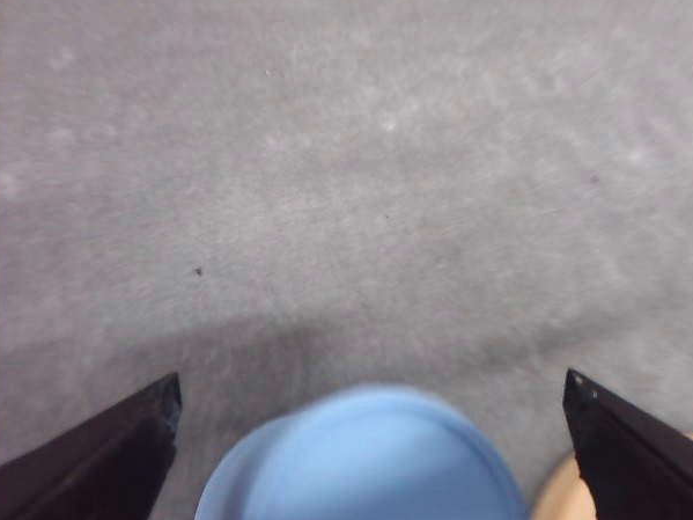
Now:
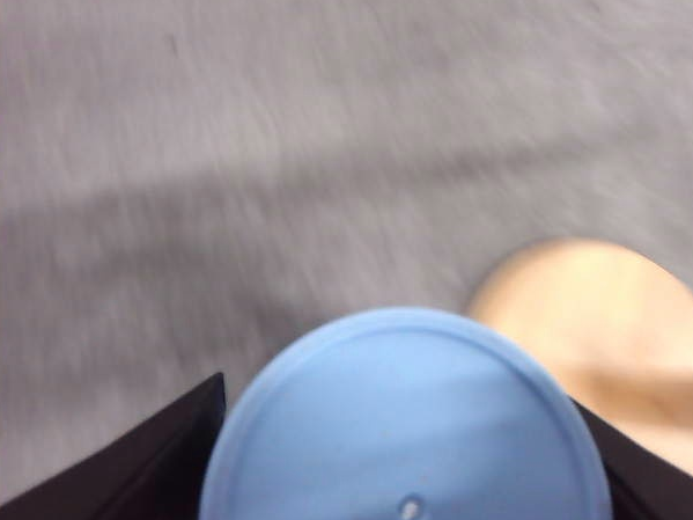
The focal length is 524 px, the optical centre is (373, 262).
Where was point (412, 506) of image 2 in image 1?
out of view
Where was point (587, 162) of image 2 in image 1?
[622, 338]
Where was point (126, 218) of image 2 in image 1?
hidden
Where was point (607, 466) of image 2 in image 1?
on the gripper
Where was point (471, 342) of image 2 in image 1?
moved
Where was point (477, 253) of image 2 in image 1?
[521, 459]
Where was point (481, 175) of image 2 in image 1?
[512, 367]
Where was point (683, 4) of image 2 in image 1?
[683, 165]
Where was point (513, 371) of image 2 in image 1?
moved
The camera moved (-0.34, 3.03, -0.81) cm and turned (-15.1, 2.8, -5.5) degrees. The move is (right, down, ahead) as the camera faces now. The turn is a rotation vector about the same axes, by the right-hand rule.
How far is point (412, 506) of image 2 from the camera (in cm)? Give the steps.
Match in image 1: out of view, so can't triangulate
Depth ~ 7.3 cm
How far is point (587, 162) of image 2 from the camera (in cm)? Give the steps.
Match in image 1: (622, 338)
Lens distortion: small
Corrected for the turn = (622, 338) rotated by (15.1, -2.8, 5.5) degrees = (588, 221)
Shift in y = 221 - 162 = 59 px
Pixels from centre = 221 - 262 = -41 px
Depth = (focal length * move down - pixels from centre * move ahead) / shift = (524 * 3.03 - (-41) * (-0.81)) / 59 = (1587.72 - 33.21) / 59 = 1554.51 / 59 = 26.3 cm
